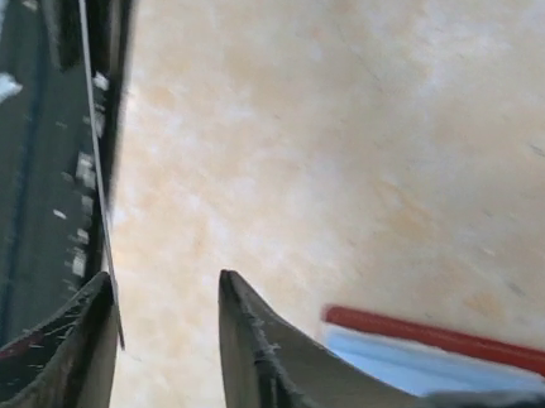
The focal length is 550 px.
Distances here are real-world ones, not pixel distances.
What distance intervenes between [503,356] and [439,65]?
5.41 inches

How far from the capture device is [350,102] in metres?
0.29

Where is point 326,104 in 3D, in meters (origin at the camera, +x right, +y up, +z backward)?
(0.027, 0.053, -0.298)

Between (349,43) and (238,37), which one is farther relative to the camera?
(238,37)

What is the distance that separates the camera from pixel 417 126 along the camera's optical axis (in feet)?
0.92

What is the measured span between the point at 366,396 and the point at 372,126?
0.742ft

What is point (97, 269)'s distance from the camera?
1.090 ft

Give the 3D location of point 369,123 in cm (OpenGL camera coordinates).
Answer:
(4.8, 4.1, -28.8)

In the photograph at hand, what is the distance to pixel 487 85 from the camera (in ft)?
0.89

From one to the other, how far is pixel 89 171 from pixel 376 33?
193 mm

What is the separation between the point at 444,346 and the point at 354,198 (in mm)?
79

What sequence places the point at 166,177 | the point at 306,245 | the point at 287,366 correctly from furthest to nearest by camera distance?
the point at 166,177 > the point at 306,245 > the point at 287,366

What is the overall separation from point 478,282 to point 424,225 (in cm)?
3.4

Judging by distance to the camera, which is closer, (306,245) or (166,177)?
(306,245)

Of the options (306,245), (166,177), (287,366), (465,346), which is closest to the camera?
(287,366)

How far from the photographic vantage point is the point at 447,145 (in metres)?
0.27

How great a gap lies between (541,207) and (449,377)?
0.08 m

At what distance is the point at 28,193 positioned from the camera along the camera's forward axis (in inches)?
14.22

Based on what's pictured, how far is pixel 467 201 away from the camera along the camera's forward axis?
264mm

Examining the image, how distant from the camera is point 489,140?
0.27 metres

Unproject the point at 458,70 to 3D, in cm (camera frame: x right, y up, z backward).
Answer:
(8.7, 6.4, -27.8)

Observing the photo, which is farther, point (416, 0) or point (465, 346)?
point (416, 0)

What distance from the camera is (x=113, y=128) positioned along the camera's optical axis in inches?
13.75
